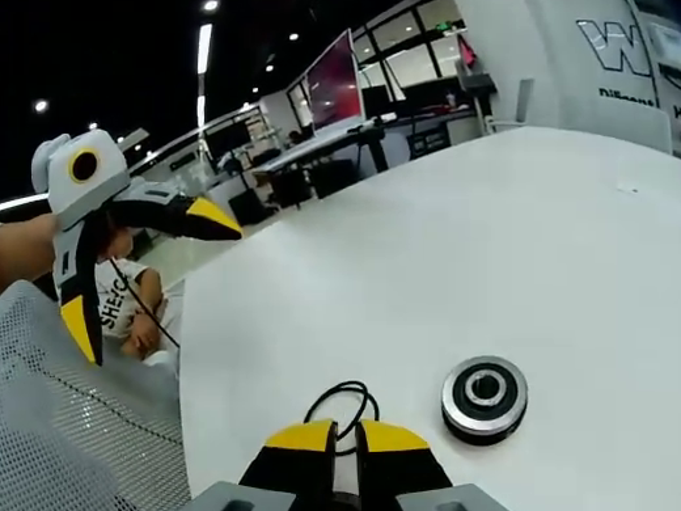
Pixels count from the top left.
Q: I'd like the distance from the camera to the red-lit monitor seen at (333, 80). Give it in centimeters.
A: Roughly 60.9 centimeters.
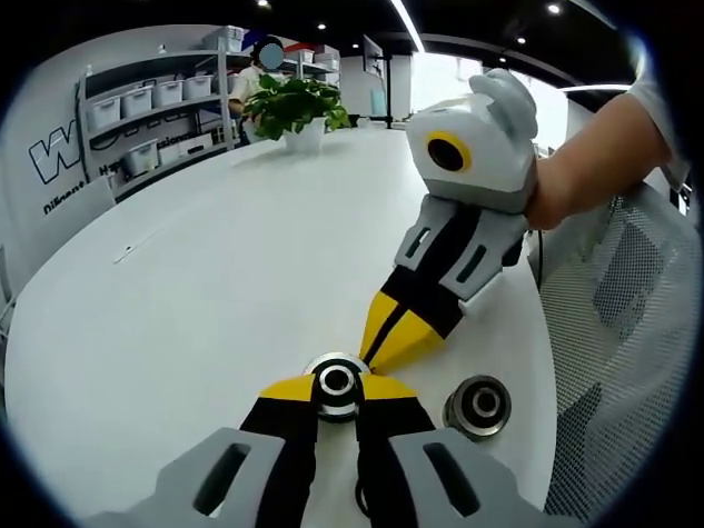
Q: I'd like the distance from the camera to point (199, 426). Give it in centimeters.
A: Roughly 10.2 centimeters.
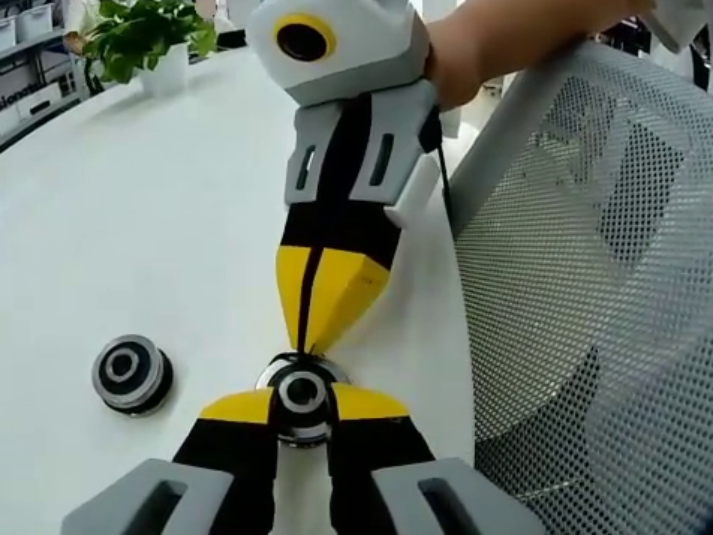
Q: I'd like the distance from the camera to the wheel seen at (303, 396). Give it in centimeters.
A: Roughly 12.9 centimeters.
